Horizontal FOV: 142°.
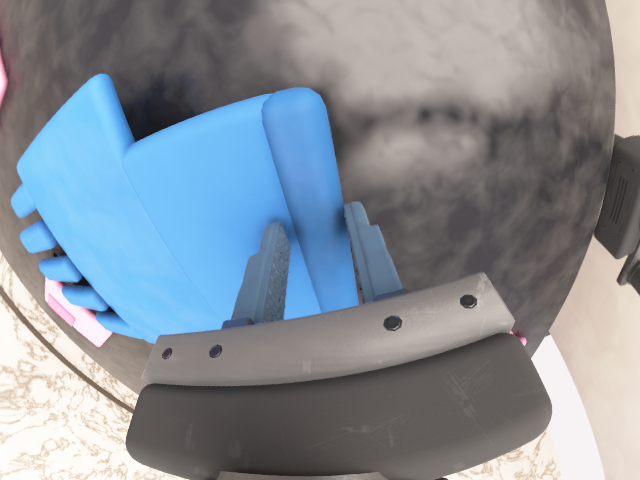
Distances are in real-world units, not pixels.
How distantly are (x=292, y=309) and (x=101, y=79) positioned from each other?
229mm

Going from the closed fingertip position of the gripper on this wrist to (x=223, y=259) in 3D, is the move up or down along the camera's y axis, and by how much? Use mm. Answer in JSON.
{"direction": "down", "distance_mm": 22}

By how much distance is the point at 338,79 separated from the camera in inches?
6.40

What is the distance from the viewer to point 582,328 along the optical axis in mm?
1247

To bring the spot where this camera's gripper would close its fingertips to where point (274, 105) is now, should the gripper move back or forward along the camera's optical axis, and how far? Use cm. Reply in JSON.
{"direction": "back", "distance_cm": 4.6}

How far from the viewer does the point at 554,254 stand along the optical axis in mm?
243

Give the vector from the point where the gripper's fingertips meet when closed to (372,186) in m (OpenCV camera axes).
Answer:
(0.046, -0.037, 0.057)

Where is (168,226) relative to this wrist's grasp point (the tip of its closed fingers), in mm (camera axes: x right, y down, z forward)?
(-107, -2, 11)

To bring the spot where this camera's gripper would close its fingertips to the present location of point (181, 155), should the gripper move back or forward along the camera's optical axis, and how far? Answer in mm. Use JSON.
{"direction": "back", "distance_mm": 25}

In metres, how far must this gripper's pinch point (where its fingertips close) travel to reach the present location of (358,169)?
0.077

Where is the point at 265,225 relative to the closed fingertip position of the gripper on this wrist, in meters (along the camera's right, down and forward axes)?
(-0.031, -0.001, 0.002)

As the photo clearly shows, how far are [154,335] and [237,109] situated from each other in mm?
346

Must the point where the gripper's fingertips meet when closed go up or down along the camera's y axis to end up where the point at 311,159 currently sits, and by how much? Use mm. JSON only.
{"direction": "up", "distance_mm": 31}

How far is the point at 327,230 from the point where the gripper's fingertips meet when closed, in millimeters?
8

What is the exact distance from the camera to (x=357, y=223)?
0.125m

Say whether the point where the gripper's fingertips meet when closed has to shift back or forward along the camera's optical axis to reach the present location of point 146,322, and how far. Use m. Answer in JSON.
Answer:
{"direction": "forward", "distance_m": 0.128}

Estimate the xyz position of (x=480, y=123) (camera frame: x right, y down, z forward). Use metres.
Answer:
(0.133, -0.096, 0.171)

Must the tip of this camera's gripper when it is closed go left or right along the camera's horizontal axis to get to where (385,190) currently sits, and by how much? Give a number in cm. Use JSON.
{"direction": "right", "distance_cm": 5.8}

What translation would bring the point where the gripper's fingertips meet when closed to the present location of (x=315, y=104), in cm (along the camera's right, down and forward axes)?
(0.0, -5.5, -4.5)

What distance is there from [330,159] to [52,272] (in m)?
0.459
